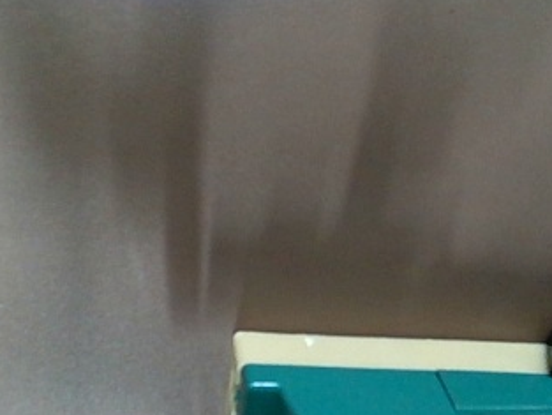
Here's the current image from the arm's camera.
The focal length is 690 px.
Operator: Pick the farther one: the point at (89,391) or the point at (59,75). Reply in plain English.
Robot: In terms of distance to the camera, between the point at (89,391) and the point at (59,75) the larger belongs to the point at (89,391).
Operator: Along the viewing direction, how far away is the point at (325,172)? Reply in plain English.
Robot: The estimated depth of the point at (325,172) from the camera is 16.6 cm.
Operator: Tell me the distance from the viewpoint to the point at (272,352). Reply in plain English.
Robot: Looking through the camera, the point at (272,352) is about 17.2 cm away.
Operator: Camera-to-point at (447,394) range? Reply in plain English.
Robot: The distance between the lens and the point at (447,394) is 16.5 cm.
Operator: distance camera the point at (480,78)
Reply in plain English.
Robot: The point at (480,78) has a depth from the camera of 16.2 cm.
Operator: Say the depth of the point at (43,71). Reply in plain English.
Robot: Relative to the camera, the point at (43,71) sits at a depth of 15.0 cm.
